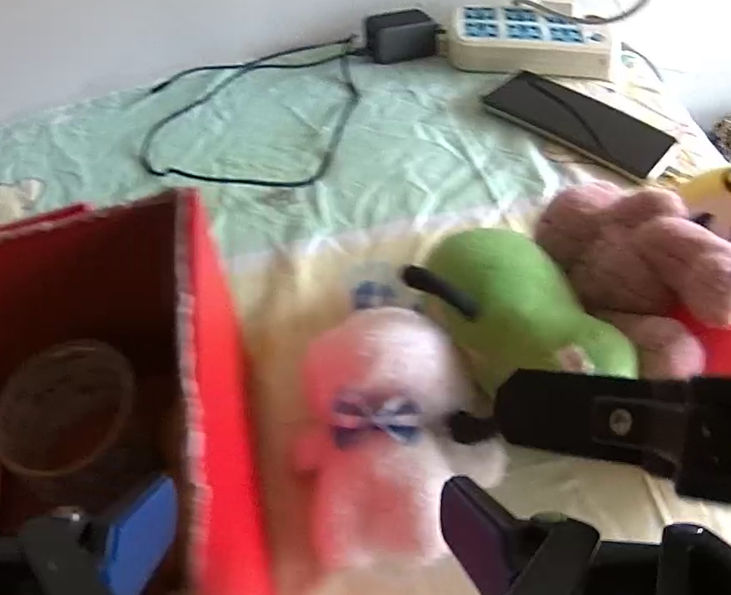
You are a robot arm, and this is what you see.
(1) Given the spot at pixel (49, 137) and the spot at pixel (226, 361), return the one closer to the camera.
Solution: spot at pixel (226, 361)
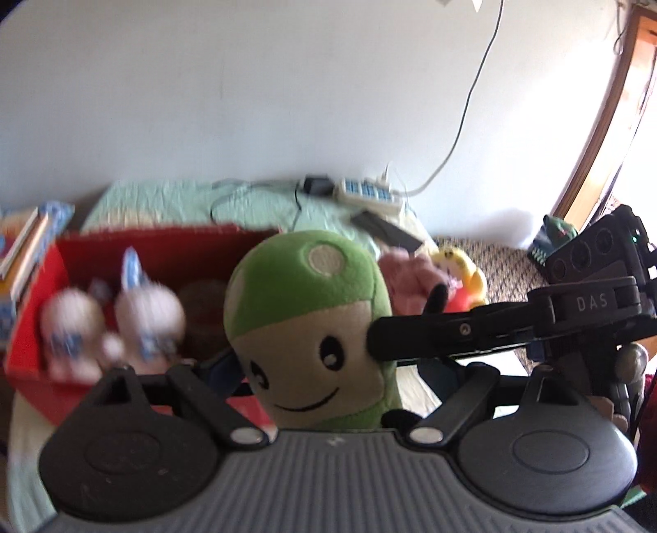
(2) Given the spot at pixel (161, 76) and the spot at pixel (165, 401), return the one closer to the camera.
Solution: spot at pixel (165, 401)
